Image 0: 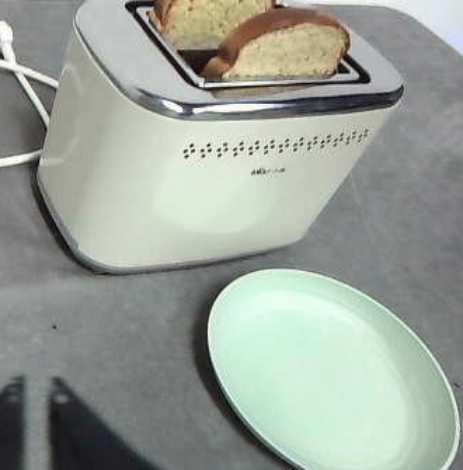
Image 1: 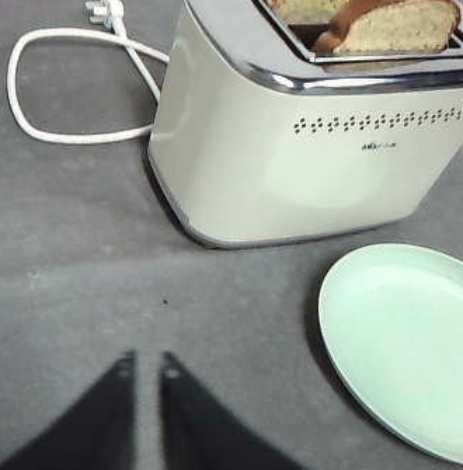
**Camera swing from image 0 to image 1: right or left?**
left

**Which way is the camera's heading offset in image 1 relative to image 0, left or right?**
left

